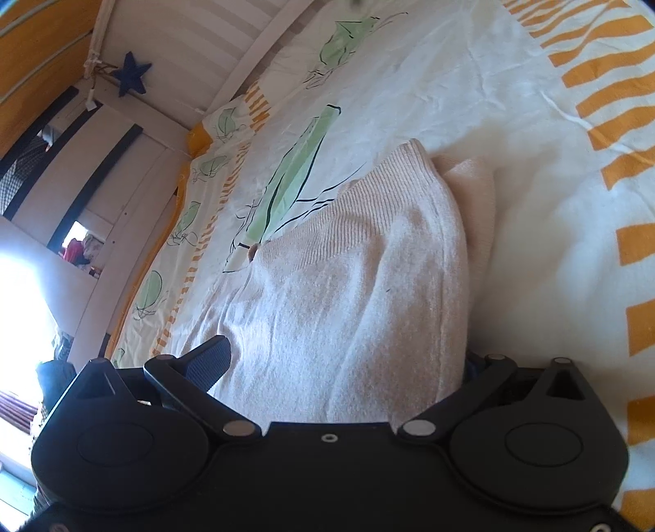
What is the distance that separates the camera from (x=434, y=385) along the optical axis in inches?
3.95

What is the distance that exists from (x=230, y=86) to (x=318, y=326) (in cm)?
122.8

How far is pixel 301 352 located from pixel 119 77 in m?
1.570

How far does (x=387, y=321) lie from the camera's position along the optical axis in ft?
0.407

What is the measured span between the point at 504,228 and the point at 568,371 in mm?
72

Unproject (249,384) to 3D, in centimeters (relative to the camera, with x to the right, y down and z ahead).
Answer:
(-6.0, 8.4, 20.6)

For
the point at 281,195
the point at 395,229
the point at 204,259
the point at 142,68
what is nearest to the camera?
the point at 395,229

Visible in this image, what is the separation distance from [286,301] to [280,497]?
0.177 metres

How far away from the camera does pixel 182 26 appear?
0.828 meters

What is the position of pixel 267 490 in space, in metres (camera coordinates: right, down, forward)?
(-0.011, 0.037, 0.041)

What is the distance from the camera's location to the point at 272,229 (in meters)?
0.377

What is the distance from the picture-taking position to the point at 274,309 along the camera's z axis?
22.3 cm

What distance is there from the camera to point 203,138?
3.851ft

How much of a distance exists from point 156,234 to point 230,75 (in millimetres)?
708

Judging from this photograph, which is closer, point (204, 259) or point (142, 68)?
point (204, 259)

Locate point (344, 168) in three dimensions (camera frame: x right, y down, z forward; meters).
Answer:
(0.012, -0.094, 0.277)

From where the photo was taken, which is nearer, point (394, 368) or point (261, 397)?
point (394, 368)

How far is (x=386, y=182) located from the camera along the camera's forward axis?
7.20 inches

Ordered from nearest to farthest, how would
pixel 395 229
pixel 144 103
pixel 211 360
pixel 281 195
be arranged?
1. pixel 211 360
2. pixel 395 229
3. pixel 281 195
4. pixel 144 103

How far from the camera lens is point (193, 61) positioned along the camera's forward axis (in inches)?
38.58

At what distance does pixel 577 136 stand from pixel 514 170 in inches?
1.57

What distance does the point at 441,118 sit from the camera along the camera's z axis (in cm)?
19.3

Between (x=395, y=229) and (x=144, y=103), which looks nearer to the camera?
(x=395, y=229)
